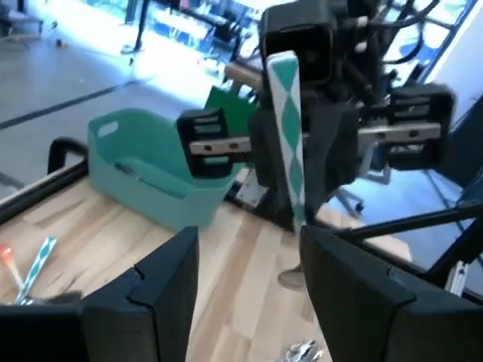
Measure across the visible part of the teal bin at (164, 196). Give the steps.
Actual size ≈ 26.8 cm
Edges: (89, 132), (220, 202)
Apparent size = √((220 − 89)² + (202 − 132)²) = 149 px
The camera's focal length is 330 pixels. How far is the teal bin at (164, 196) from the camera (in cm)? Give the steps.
Depth = focal length × actual size / apparent size = 330 × 26.8 / 149 = 59.4 cm
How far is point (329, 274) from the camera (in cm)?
8.4
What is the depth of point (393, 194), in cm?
321.9
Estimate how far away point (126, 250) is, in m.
0.522
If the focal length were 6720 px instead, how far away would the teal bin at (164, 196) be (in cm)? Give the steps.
Depth = focal length × actual size / apparent size = 6720 × 26.8 / 149 = 1208.7 cm
